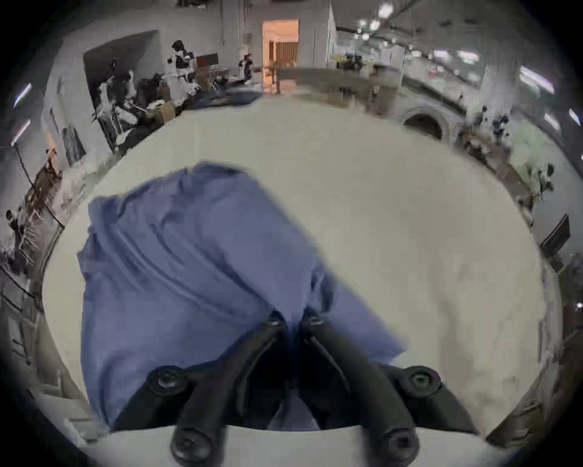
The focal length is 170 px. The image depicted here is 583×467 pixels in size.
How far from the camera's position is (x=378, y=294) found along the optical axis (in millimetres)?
172

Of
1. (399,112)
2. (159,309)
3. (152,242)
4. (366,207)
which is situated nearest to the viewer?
(159,309)

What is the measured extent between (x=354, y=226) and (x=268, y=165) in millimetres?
177

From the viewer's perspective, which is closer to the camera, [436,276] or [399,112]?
[436,276]

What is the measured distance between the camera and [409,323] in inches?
5.93

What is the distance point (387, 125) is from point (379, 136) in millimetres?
223

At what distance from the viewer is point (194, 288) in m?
0.139

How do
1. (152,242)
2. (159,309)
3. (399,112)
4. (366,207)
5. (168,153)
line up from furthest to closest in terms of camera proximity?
(399,112) → (168,153) → (366,207) → (152,242) → (159,309)

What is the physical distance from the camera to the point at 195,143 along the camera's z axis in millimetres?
342

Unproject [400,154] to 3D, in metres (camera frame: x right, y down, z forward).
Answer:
(0.290, -0.213, 0.374)

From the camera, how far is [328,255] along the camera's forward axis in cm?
19.5

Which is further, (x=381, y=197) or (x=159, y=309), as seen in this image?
(x=381, y=197)

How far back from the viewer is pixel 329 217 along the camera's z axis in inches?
8.94

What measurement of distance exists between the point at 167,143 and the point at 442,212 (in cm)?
67.9

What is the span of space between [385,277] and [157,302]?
0.249 meters

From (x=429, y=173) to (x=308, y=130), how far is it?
33.7cm

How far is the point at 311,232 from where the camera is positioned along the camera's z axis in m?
0.211

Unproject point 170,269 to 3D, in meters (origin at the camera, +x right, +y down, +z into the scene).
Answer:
(-0.122, 0.036, 0.144)

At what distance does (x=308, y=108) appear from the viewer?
549 mm

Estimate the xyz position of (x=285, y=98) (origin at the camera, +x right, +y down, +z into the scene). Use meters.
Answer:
(-0.028, -0.638, 0.655)

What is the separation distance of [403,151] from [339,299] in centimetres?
47.6

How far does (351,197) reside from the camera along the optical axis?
252 millimetres

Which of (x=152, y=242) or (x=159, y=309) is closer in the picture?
(x=159, y=309)
